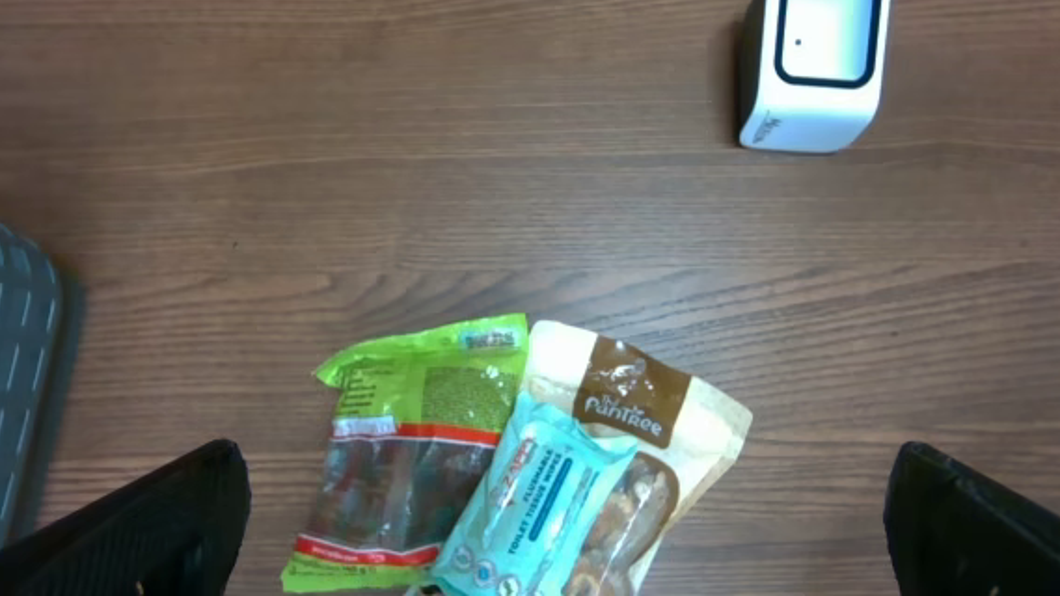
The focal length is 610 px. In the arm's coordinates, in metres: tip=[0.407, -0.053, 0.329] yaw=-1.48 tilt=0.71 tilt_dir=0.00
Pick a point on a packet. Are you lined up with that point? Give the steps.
Packet: pixel (557, 468)
Going straight down, the gripper lands at: (520, 434)
Error right in the picture ≈ 0.023 m
Error up in the picture ≈ -0.019 m
Picture right, in the arm's axes = (cos(yaw), sin(yaw)) = (cos(-1.48), sin(-1.48)) = (0.091, -0.996)
Picture up, in the arm's axes = (-sin(yaw), cos(yaw)) = (0.996, 0.091)
Move = error right × picture right + error up × picture up = 0.023 × (0.091, -0.996) + (-0.019) × (0.996, 0.091) = (-0.017, -0.025) m
Goal = tip + move = (0.407, -0.053) + (-0.017, -0.025) = (0.390, -0.078) m
Distance to move = √((-0.017)² + (-0.025)²) = 0.030 m
Lined up (within 0.02 m)? 0.030 ≥ 0.02, so no
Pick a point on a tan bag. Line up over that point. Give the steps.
Tan bag: pixel (632, 397)
Going straight down, the gripper lands at: (520, 434)
Error right in the picture ≈ 0.076 m
Error up in the picture ≈ 0.023 m
Picture right, in the arm's axes = (cos(yaw), sin(yaw)) = (cos(-1.48), sin(-1.48)) = (0.091, -0.996)
Picture up, in the arm's axes = (-sin(yaw), cos(yaw)) = (0.996, 0.091)
Move = error right × picture right + error up × picture up = 0.076 × (0.091, -0.996) + 0.023 × (0.996, 0.091) = (0.030, -0.074) m
Goal = tip + move = (0.407, -0.053) + (0.030, -0.074) = (0.437, -0.127) m
Distance to move = √(0.030² + (-0.074)²) = 0.080 m
Lined up to begin with (within 0.02 m)? 0.080 ≥ 0.02, so no
